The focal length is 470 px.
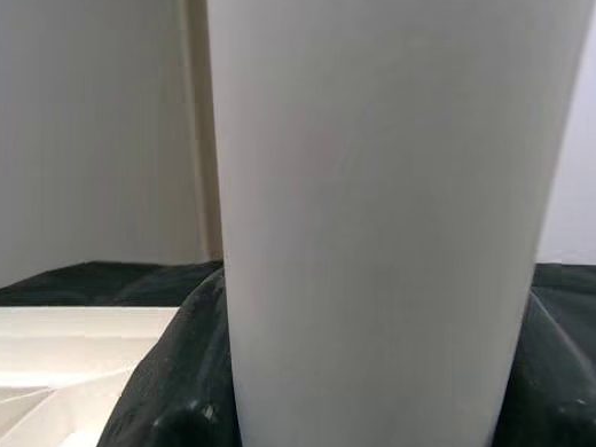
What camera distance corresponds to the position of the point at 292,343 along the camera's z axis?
0.180 feet

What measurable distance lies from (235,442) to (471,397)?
0.031 m

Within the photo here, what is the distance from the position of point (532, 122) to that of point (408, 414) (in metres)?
0.038

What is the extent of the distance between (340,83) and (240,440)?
0.048 metres

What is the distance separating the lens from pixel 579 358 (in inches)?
2.31

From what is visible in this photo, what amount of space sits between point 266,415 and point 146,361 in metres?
0.019

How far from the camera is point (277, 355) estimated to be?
56 mm

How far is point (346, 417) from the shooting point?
0.055m

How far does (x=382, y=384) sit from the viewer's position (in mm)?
54

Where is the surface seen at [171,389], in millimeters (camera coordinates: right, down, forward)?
(-16, 20, 57)

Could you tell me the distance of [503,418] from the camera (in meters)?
0.059

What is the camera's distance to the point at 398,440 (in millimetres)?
56

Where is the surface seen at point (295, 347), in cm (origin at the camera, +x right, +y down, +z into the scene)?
(0.0, 1.5, 5.5)

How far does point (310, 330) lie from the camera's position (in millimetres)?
54

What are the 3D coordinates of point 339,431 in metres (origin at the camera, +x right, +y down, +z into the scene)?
(0.005, 0.025, 0.056)

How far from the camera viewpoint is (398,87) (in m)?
0.050

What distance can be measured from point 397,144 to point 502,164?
1.4 centimetres
